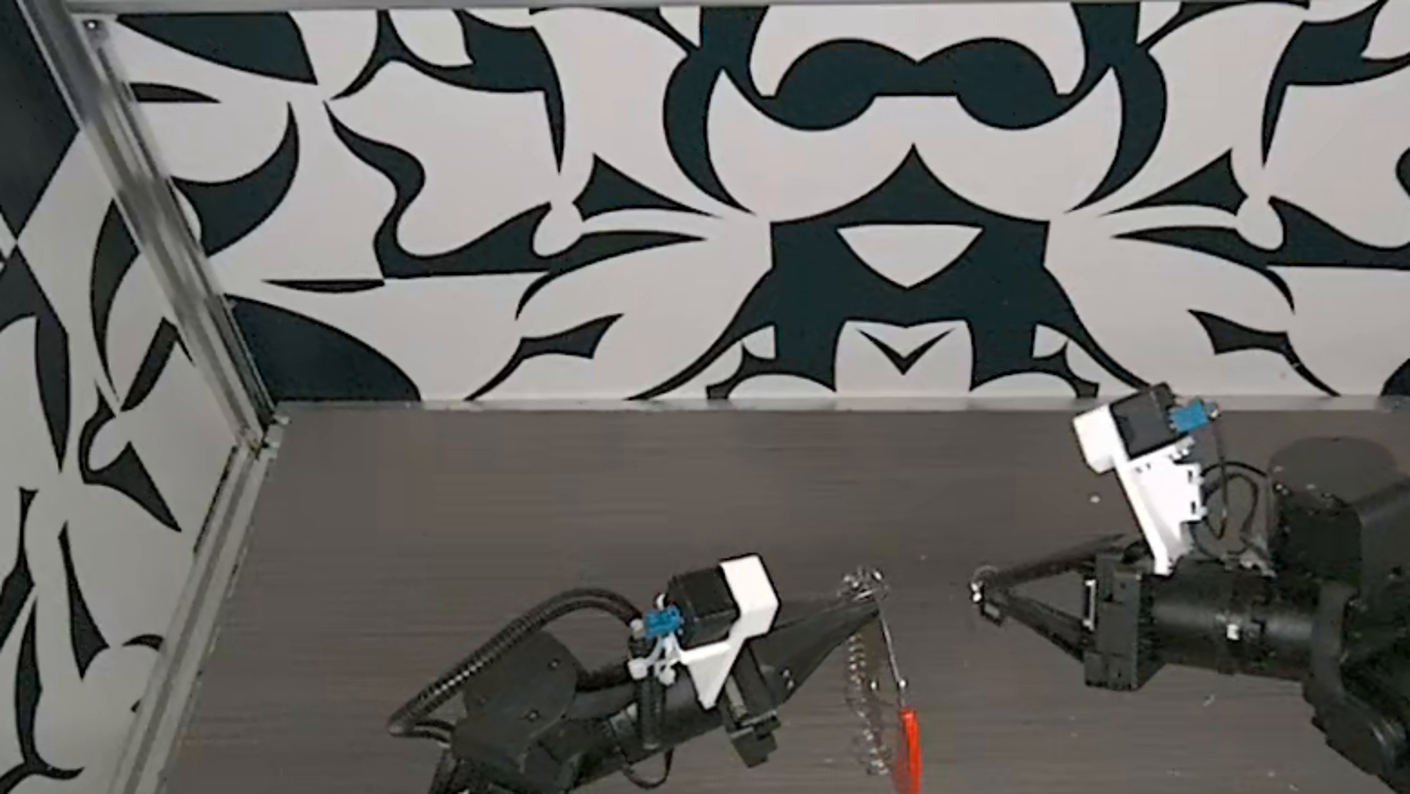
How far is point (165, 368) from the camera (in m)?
1.16
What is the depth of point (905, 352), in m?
1.25
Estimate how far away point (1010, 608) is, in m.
0.75
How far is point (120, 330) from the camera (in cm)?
107.4
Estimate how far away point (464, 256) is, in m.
1.16
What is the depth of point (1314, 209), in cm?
114.7
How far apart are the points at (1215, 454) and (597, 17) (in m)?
0.59
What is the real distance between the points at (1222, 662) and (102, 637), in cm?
85.0
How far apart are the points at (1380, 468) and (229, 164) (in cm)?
91.2
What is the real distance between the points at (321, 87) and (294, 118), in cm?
3.8
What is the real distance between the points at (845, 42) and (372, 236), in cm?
43.0
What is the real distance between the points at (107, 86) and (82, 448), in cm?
26.8
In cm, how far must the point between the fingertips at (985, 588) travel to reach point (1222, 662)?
14.0
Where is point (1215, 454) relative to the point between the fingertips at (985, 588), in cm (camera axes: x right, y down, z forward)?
10.7, -6.9, -7.8
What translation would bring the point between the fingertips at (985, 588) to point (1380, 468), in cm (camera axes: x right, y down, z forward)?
16.2, -5.8, -14.7
